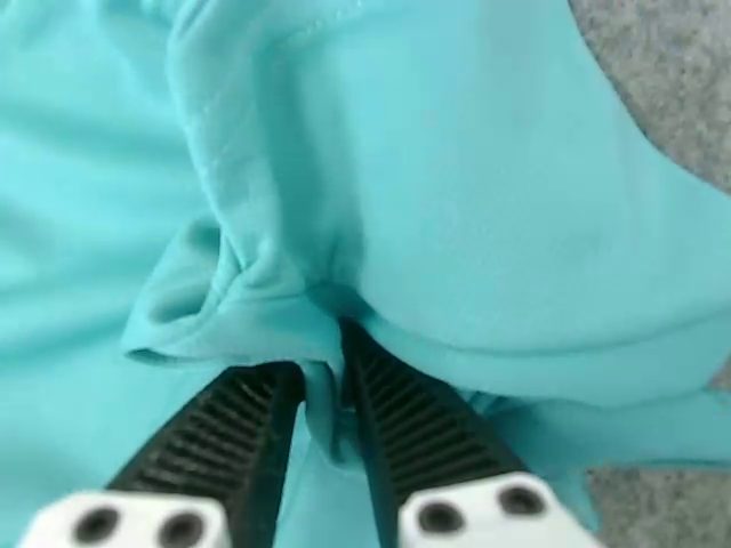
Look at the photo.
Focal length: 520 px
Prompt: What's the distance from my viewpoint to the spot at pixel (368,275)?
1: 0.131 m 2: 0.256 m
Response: 1

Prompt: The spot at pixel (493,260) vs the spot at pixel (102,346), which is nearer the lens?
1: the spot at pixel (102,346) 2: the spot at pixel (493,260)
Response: 2

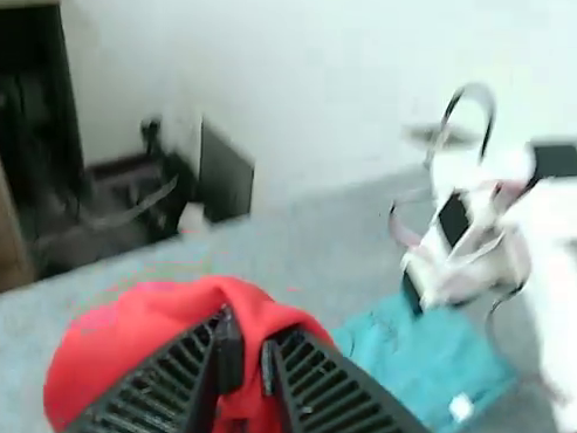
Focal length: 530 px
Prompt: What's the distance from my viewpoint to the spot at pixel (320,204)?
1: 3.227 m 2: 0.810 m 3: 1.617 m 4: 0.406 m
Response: 2

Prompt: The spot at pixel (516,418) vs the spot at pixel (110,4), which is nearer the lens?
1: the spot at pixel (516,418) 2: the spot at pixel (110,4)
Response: 1

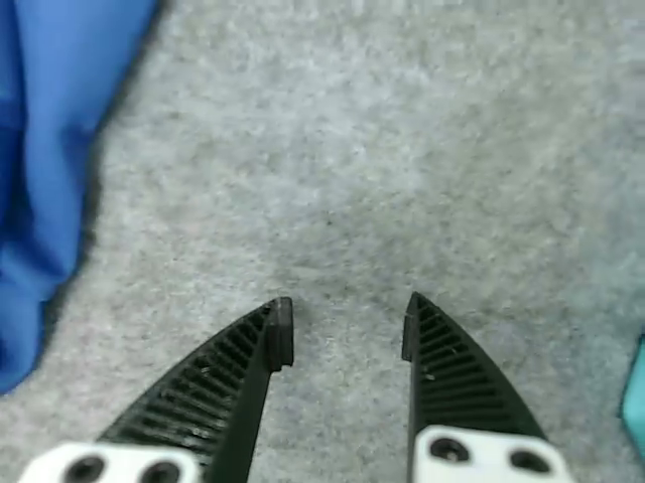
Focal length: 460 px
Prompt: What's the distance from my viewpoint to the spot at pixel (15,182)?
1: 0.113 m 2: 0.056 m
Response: 1

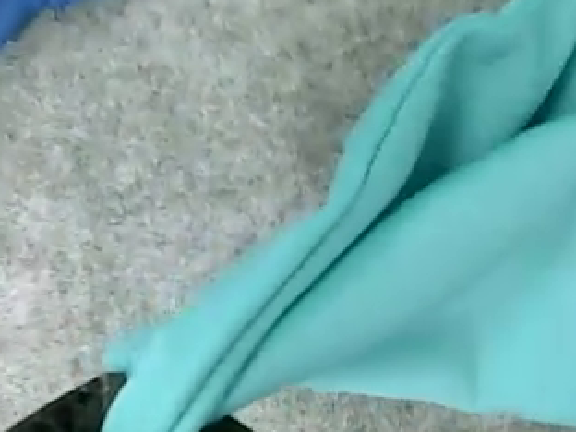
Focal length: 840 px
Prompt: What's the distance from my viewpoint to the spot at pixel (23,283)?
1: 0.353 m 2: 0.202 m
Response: 2

